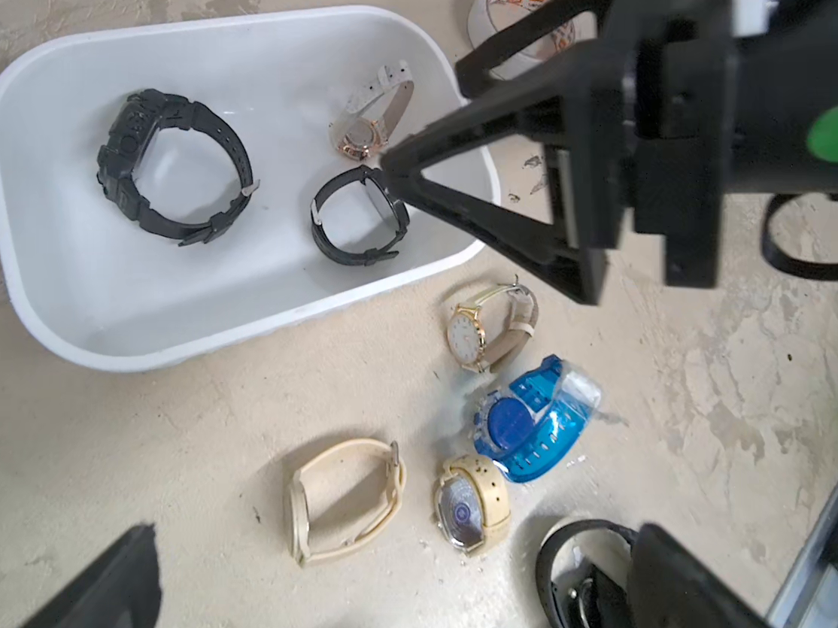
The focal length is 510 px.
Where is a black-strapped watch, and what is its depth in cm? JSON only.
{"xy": [153, 111], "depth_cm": 27.0}
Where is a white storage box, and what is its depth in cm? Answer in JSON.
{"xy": [129, 302], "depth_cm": 27.3}
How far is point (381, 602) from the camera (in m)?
0.26
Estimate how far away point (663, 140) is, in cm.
11.9
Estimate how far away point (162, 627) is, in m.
0.23
